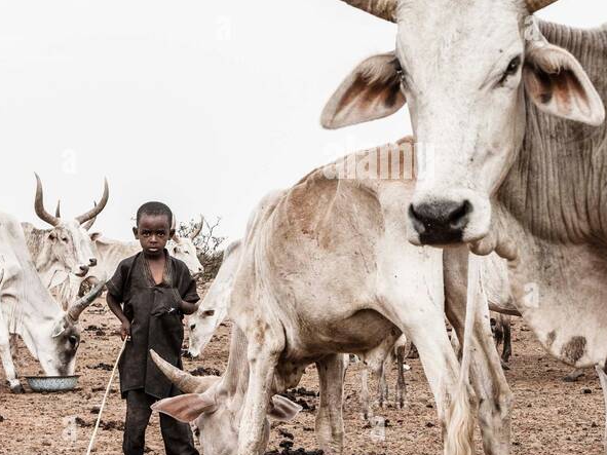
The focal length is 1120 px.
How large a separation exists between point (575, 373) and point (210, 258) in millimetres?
21797

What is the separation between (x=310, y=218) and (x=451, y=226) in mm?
3064

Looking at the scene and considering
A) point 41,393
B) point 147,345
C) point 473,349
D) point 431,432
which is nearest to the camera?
point 473,349

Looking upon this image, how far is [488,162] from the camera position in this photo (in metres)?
3.76

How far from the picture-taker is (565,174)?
4.27 metres

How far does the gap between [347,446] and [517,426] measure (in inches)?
68.5

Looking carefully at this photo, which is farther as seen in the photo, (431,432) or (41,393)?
(41,393)

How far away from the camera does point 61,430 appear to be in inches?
448

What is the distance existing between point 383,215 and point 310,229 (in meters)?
0.54

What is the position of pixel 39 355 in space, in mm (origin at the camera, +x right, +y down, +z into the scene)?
(-3537, 1724, 15372)

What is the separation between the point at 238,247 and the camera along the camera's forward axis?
18165 mm

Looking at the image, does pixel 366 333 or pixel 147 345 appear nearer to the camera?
pixel 366 333

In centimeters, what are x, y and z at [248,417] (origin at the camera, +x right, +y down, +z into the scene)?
(-33, 113, 672)

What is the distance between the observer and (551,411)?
1183cm

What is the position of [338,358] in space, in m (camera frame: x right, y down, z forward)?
(0.23, 0.86, 7.33)

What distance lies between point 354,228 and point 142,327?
3196 mm

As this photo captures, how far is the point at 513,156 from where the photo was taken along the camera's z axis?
398 cm

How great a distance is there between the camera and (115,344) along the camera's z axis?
22.1 metres

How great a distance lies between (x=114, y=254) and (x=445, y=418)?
20249 millimetres

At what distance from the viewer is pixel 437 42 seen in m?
3.80

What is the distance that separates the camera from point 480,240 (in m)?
3.74

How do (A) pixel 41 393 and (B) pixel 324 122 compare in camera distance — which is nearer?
(B) pixel 324 122

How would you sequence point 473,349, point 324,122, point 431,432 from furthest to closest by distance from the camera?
point 431,432 > point 473,349 > point 324,122
